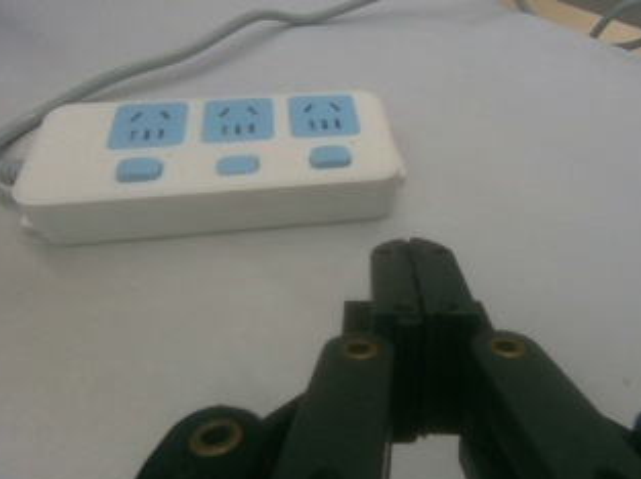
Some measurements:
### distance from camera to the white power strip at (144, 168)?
19.2 cm

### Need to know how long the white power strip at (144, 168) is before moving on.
16.4 cm

